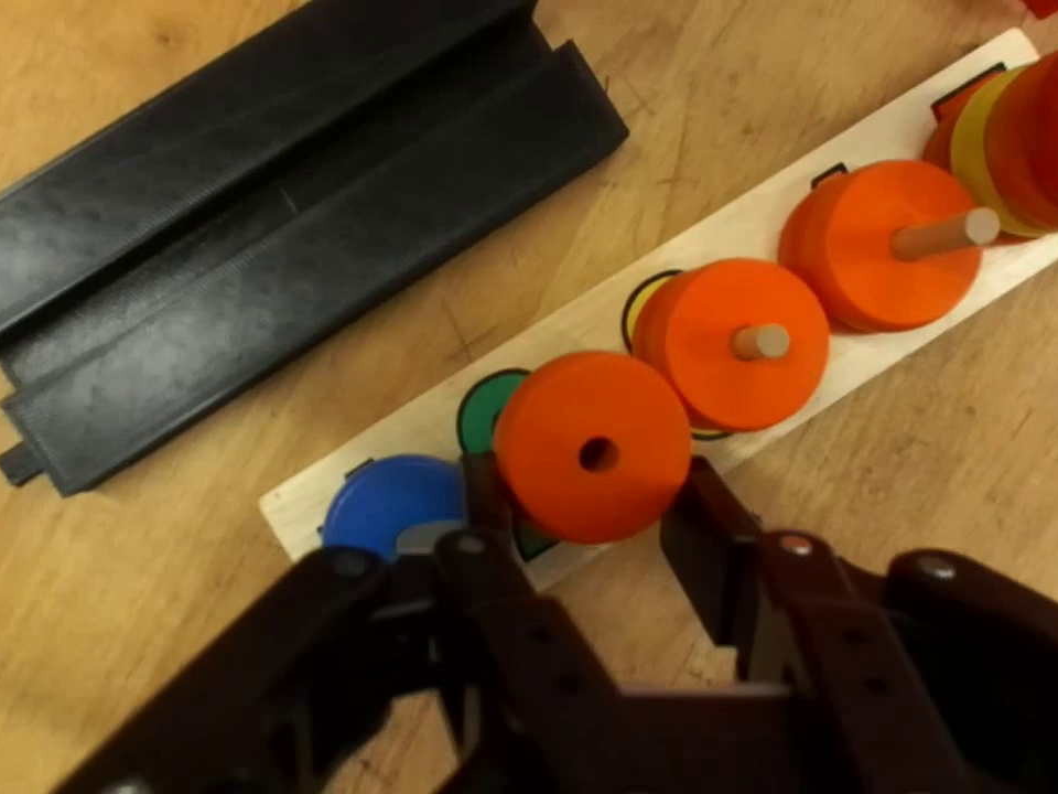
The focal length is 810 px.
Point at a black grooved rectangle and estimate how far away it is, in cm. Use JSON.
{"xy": [96, 415], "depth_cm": 17.5}
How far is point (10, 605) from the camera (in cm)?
18.7
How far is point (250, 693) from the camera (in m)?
0.092
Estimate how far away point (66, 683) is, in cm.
18.7
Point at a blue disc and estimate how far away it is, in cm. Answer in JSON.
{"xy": [405, 492], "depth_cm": 17.0}
